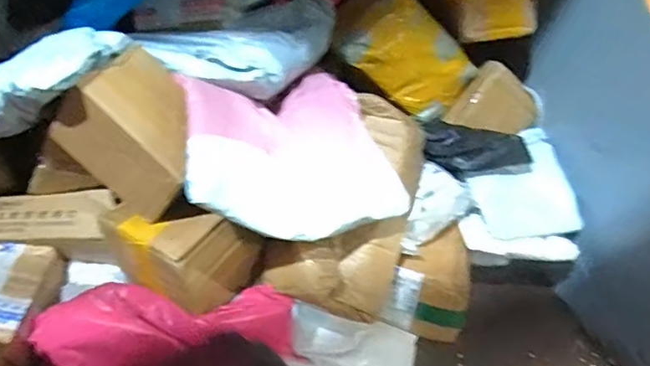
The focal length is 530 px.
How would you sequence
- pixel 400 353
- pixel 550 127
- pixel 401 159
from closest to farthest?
1. pixel 401 159
2. pixel 400 353
3. pixel 550 127

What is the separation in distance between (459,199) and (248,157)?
336 mm

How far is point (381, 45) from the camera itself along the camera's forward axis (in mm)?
733

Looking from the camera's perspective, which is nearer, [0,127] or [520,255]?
[0,127]

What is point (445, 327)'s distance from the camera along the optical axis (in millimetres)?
763

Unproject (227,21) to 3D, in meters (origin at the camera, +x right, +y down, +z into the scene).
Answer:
(-0.135, -0.222, 0.730)

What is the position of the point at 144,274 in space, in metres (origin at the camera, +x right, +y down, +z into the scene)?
(-0.214, 0.108, 0.618)

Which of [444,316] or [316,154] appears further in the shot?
[444,316]

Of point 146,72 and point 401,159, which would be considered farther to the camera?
point 401,159

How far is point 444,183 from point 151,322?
415 millimetres

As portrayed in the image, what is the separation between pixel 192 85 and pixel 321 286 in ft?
0.855

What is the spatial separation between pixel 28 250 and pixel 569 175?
760mm

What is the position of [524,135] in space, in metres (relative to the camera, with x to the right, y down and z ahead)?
(0.305, -0.073, 0.833)

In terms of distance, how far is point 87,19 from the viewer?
2.027 feet

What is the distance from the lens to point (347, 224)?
0.582 metres

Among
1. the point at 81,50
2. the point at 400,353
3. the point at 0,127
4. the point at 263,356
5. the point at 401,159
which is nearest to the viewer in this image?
the point at 263,356

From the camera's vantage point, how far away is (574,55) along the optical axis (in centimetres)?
76.2

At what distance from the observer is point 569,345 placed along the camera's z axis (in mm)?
783

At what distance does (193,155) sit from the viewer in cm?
49.4

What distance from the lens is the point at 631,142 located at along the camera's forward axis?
708 mm

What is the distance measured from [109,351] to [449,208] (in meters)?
0.463

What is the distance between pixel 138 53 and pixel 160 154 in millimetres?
125

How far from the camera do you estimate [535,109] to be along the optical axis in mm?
827
